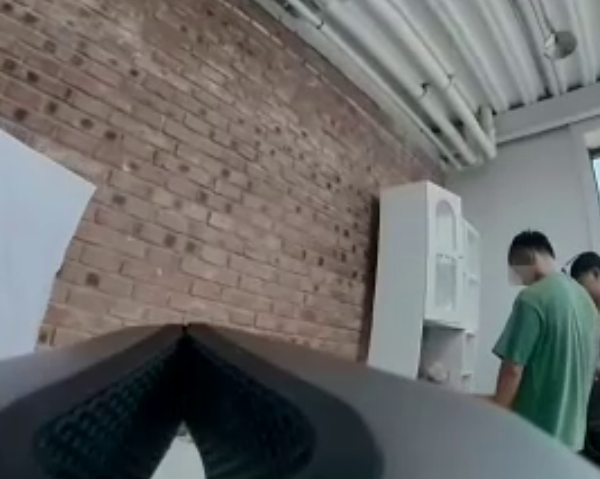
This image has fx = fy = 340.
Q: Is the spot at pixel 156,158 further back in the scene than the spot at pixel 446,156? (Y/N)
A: N
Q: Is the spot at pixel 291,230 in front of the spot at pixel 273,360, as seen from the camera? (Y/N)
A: N
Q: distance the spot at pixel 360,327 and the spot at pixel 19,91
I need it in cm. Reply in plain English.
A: A straight line from the spot at pixel 360,327 to the spot at pixel 19,91 would be 173 cm long.
